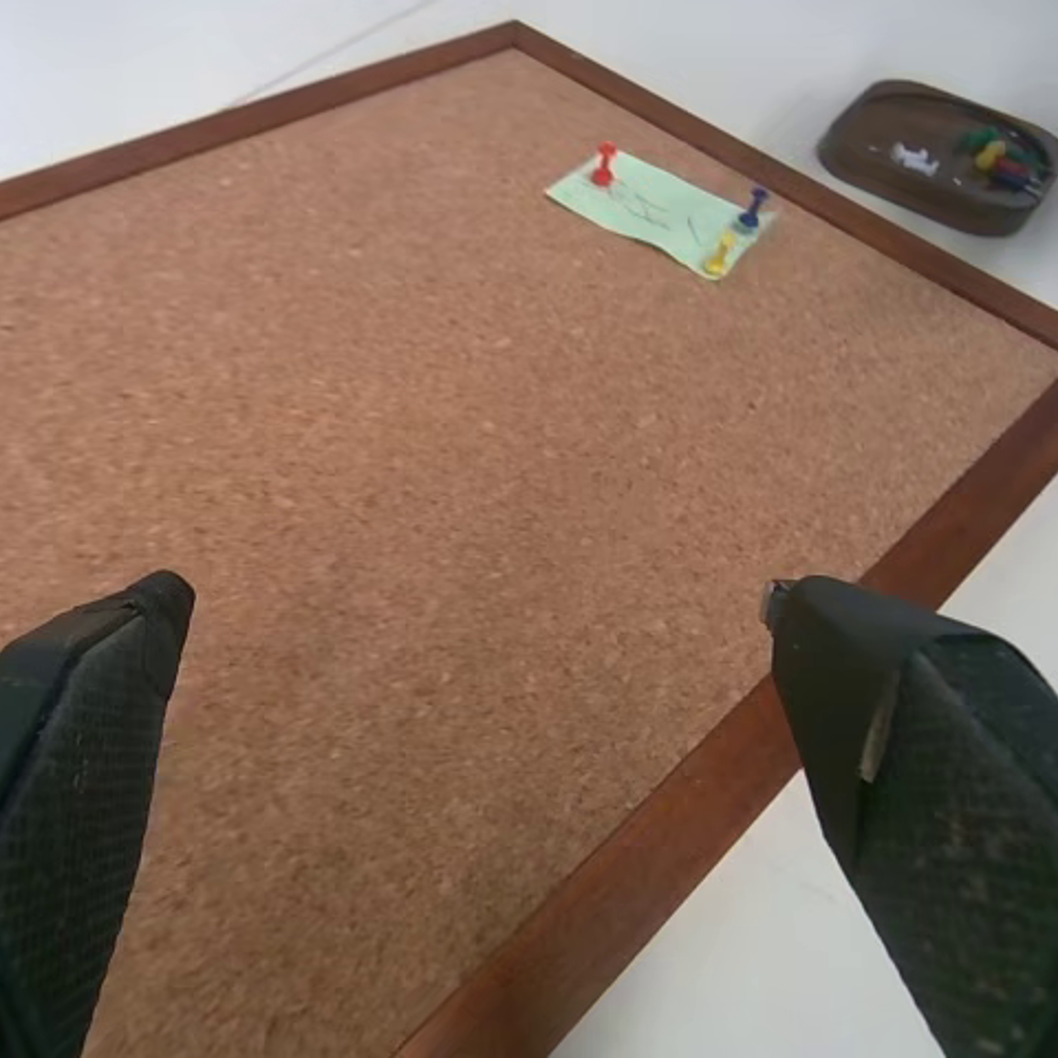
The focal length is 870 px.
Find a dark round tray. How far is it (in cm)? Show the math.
Position in the image: (918, 137)
Opposite edges: (838, 114), (1045, 197)
Span in the image = √((1045 − 838)² + (197 − 114)²) = 223 px
True span ≈ 8.8 cm
Depth = focal length × true span ÷ span in the image = 870 × 8.8 ÷ 223 = 34.3 cm
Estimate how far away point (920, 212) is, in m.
0.35
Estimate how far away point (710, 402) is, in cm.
25.2
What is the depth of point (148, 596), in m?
0.10
